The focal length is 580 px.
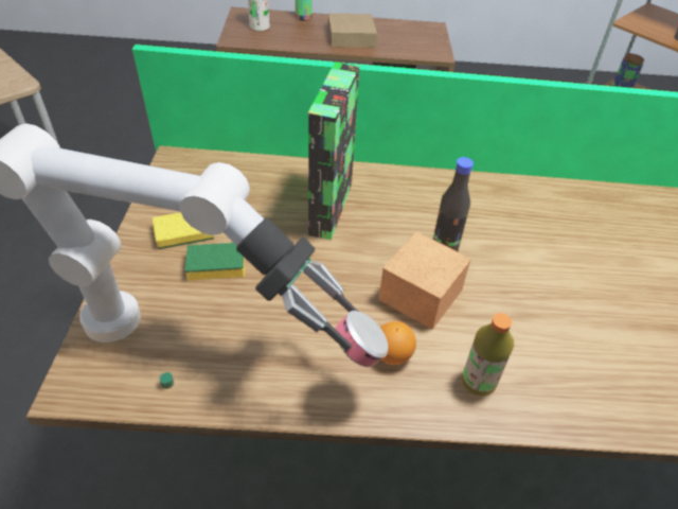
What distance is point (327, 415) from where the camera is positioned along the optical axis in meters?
0.953

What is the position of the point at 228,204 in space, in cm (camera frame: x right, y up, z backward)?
(-15.5, 7.1, -82.3)

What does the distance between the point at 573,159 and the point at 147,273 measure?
1.015 metres

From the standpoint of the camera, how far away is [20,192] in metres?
0.818

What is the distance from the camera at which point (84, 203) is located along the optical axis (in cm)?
255.6

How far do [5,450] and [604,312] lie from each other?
171.6cm

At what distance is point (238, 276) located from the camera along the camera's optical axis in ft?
3.783

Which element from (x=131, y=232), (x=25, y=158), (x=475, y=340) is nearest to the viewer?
(x=25, y=158)

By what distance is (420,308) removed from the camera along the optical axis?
106.6 cm

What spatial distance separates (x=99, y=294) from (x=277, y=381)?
12.83 inches

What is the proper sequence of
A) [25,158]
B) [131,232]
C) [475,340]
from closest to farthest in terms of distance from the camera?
[25,158], [475,340], [131,232]

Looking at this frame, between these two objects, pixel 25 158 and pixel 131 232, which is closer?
pixel 25 158

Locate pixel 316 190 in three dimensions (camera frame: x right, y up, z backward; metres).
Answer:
(-0.044, 0.127, -1.152)

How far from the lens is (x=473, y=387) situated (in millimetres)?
977

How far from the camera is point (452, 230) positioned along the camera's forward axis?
1154mm

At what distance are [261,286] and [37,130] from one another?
14.93 inches

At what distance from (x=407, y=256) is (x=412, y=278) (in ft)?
0.186

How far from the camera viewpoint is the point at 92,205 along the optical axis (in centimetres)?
254.8

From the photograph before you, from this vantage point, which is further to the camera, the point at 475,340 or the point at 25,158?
the point at 475,340

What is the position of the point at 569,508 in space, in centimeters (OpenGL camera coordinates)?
(69.1, -76.1, -168.6)

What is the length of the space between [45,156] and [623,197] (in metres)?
1.242

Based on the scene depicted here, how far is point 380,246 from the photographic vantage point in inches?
48.54
